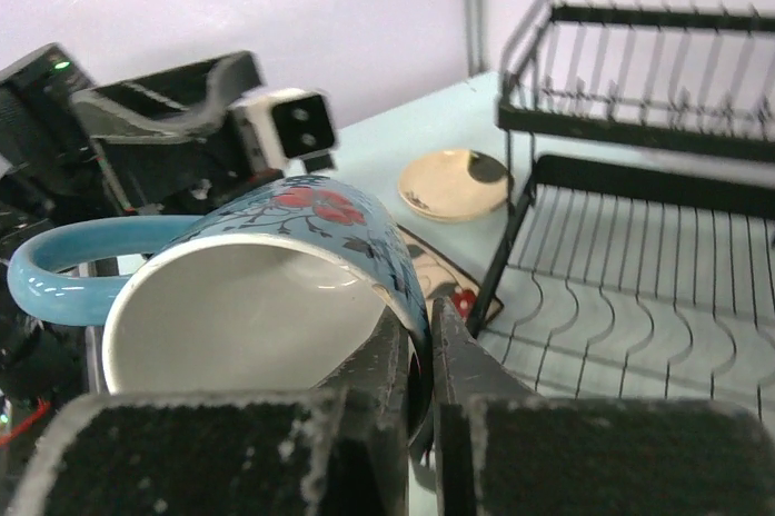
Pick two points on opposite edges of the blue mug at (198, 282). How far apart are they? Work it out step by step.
Real size: about 10.9 cm
Endpoints: (9, 270), (423, 298)
Size in the image = sqrt((423 - 9)^2 + (298 - 270)^2) = 415 px
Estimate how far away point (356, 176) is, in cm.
72.0
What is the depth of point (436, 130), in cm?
78.5
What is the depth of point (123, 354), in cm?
11.6
